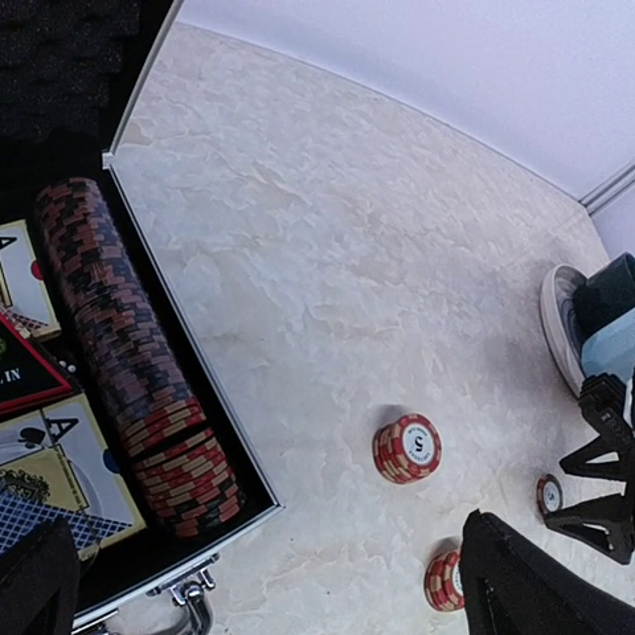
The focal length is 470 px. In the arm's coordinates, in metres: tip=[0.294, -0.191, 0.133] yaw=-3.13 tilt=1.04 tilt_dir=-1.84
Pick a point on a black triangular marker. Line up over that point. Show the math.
Black triangular marker: at (1, 373)
Going straight down, the gripper lands at: (164, 554)
Offset right in the image ≈ -0.076 m
Offset up in the image ≈ 0.068 m
Image right, in the arm's axes = (cos(yaw), sin(yaw)) = (cos(-3.13), sin(-3.13)) = (-1.000, -0.012)
Image up, in the arm's axes = (-sin(yaw), cos(yaw)) = (0.012, -1.000)
Move = offset right × image right + offset up × image up = -0.076 × (-1.000, -0.012) + 0.068 × (0.012, -1.000) = (0.077, -0.067) m
Target = tip + move = (0.294, -0.191) + (0.077, -0.067) = (0.371, -0.258) m
Length of the move = √(0.077² + (-0.067)²) = 0.102 m
Lined up already (within 0.02 m)? 0.102 ≥ 0.02, so no
